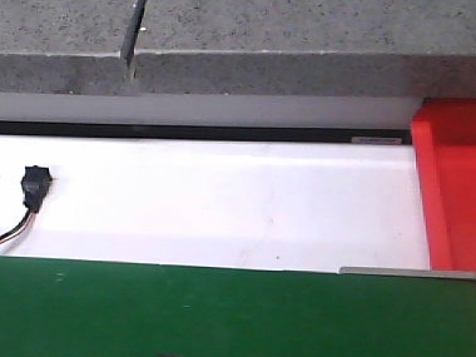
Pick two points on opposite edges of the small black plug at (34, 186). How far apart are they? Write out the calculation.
Physical size ≈ 3.7 cm
Endpoints: (27, 207), (41, 167)
Size in the image = √((41 − 27)² + (207 − 167)²) = 42 px
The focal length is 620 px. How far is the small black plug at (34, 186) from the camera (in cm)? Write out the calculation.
Depth = focal length × physical size ÷ size in the image = 620 × 3.7 ÷ 42 = 54.6 cm
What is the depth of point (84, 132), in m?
0.552
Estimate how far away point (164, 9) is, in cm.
48.8
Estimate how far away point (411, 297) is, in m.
0.342
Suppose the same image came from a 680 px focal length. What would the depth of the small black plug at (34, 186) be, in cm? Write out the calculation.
Depth = focal length × physical size ÷ size in the image = 680 × 3.7 ÷ 42 = 59.9 cm
